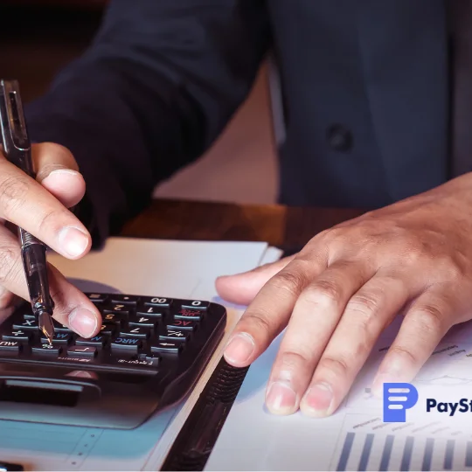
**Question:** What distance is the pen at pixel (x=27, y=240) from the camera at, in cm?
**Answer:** Approximately 54.3 cm

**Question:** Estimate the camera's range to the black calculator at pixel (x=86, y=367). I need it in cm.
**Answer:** Approximately 51.1 cm

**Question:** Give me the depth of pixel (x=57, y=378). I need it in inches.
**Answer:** Approximately 19.7 in

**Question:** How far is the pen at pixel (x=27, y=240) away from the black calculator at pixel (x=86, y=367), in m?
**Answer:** Approximately 0.069 m

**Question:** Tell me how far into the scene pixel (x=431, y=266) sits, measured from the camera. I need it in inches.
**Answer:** Approximately 21.5 in

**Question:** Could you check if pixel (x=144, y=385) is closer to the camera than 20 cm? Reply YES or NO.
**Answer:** NO

